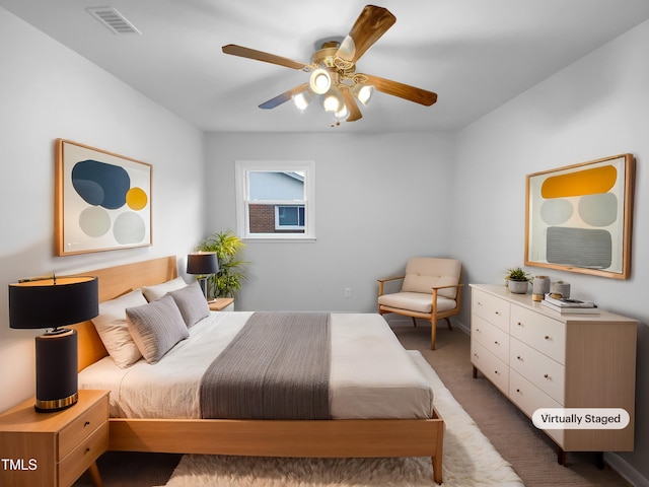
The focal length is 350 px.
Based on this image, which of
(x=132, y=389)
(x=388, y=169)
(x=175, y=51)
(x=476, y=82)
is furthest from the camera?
(x=388, y=169)

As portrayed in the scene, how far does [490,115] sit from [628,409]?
304cm

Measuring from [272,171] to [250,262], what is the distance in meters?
1.30

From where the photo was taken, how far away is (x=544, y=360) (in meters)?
2.29

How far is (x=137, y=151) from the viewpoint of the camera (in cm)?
315

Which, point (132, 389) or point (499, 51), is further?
point (499, 51)

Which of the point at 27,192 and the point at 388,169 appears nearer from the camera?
the point at 27,192

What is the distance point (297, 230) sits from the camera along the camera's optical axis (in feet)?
16.4

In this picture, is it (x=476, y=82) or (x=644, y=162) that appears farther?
(x=476, y=82)

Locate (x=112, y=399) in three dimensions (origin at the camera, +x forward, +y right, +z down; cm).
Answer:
(203, -123, 90)

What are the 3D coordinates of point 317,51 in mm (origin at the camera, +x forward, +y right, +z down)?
(2334, -44, -1280)

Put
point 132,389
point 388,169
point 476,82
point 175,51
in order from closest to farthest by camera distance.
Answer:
1. point 132,389
2. point 175,51
3. point 476,82
4. point 388,169

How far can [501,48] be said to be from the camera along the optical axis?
2.44 metres

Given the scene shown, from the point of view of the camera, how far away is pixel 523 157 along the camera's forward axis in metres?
3.30

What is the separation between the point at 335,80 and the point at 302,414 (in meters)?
2.11

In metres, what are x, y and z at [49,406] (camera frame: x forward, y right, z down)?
(1.79, -1.41, 0.83)

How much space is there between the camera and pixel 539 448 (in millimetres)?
2293

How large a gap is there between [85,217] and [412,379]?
2.42 metres

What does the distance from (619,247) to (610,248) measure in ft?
0.20

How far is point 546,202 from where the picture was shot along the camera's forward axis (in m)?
2.92

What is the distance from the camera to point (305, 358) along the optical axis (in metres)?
2.30

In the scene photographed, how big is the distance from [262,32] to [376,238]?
10.3ft

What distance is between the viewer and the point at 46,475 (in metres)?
1.62
